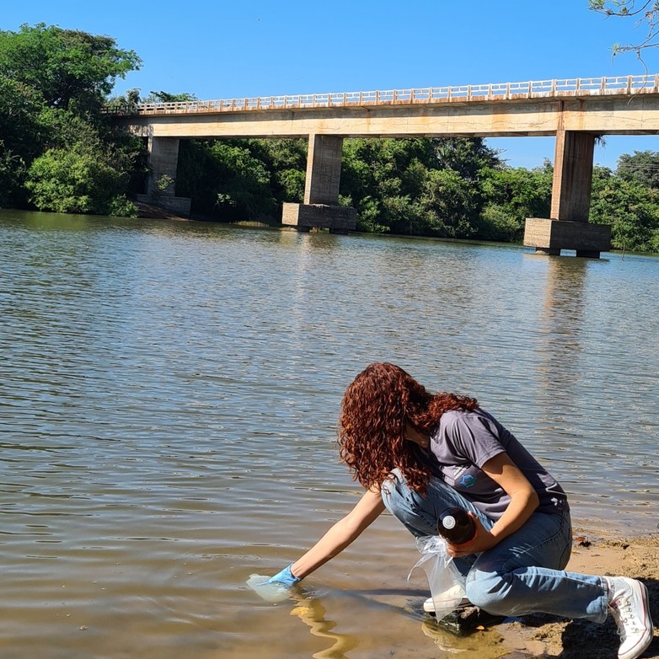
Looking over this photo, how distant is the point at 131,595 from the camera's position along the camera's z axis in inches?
154

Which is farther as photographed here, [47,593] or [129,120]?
[129,120]

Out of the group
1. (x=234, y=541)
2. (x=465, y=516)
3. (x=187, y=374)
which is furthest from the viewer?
(x=187, y=374)

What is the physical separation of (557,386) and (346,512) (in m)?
5.15

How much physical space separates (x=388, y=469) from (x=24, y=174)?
56.5 m

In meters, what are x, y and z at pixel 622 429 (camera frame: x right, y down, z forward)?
(2.56, 0.87, 7.96)

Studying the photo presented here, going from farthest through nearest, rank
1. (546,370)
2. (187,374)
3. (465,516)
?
(546,370)
(187,374)
(465,516)

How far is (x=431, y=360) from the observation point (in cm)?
1090

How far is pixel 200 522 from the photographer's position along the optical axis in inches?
191

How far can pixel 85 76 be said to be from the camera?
69.3 metres

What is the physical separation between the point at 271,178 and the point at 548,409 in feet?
220

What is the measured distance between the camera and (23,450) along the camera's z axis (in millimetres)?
5870

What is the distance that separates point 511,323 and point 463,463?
12.3 meters

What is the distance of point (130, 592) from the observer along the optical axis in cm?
395

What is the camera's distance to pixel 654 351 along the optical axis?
13.2 metres

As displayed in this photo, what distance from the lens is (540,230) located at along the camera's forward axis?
48.9m

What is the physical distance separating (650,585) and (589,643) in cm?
58

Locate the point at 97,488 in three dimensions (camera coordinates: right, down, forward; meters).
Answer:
(-1.31, 0.90, 5.22)

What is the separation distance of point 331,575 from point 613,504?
226cm

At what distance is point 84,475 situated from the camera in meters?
5.44

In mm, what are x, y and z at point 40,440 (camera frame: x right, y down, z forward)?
(-1920, 737, 6150)

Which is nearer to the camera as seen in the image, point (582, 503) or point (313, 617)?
point (313, 617)

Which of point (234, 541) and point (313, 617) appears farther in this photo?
point (234, 541)
